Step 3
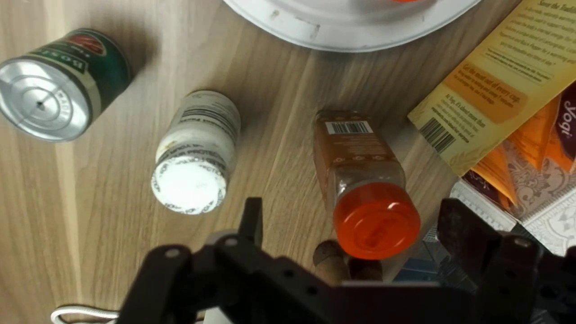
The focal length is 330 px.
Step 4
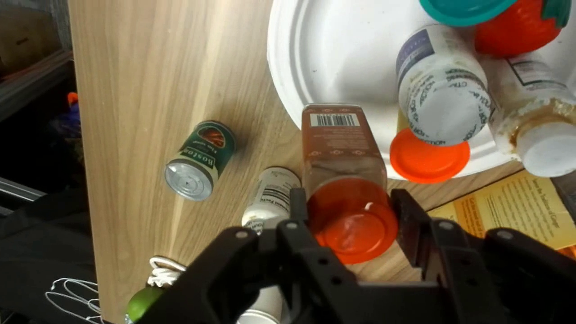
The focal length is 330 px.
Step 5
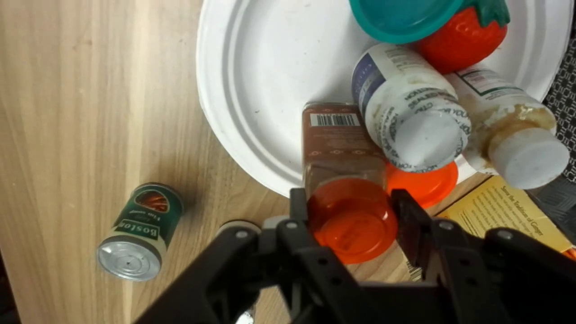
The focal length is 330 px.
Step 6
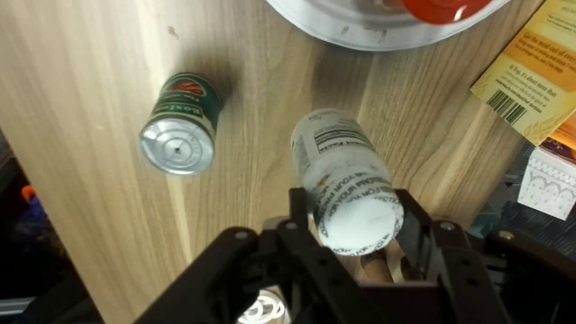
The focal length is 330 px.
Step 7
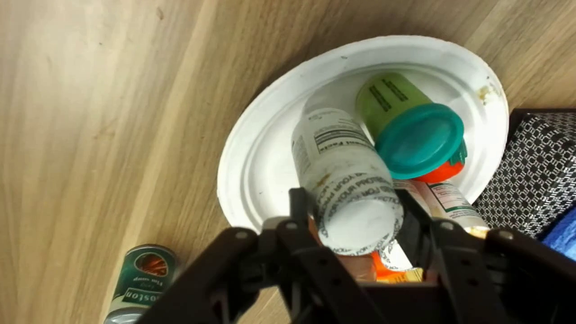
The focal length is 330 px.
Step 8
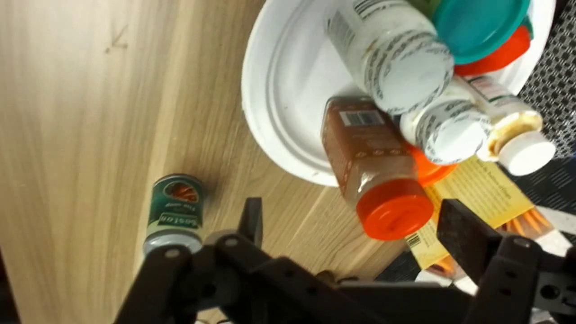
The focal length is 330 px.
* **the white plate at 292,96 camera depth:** 9.8 inches.
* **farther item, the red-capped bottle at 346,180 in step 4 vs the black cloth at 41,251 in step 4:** The black cloth.
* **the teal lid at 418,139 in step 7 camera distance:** 7.4 inches.
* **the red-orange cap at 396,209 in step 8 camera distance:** 7.5 inches.
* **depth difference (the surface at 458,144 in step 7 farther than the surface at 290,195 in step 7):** 1.4 inches.
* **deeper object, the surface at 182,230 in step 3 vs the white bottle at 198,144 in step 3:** The surface at 182,230 in step 3.
